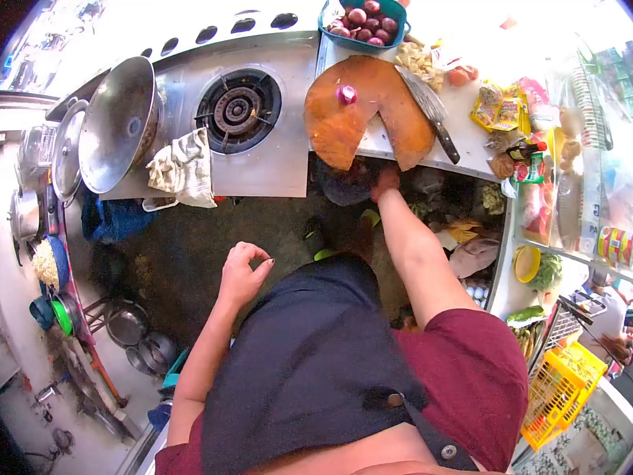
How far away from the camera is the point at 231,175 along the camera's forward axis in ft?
2.057

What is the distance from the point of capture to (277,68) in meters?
0.552

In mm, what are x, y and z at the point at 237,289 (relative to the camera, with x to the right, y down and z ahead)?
(-150, 98, 437)

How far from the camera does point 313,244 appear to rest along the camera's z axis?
1376 millimetres

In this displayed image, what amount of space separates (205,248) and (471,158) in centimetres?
148.9

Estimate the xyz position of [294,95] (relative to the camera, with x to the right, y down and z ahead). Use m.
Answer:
(-0.064, -0.371, 0.557)

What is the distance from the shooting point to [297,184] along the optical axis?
1.996ft

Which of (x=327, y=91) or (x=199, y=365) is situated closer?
(x=199, y=365)

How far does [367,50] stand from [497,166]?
1.550 feet

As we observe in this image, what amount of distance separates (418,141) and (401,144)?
47mm

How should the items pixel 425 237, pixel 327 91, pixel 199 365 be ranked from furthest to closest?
pixel 327 91 → pixel 425 237 → pixel 199 365

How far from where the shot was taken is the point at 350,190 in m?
1.161

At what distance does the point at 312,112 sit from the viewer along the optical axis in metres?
0.532

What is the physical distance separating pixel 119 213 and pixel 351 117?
1771 mm

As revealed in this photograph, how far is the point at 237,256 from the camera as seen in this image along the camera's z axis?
48.7cm

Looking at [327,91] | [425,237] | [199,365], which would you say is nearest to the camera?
[199,365]

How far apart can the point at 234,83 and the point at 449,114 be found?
599 millimetres

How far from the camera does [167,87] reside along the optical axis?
582 millimetres

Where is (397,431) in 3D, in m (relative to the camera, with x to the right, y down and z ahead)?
(0.066, 0.166, 0.150)

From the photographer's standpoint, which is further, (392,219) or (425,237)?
(392,219)

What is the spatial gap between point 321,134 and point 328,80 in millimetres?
146

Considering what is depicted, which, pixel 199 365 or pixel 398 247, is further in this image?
pixel 398 247

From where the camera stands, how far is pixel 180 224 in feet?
4.771
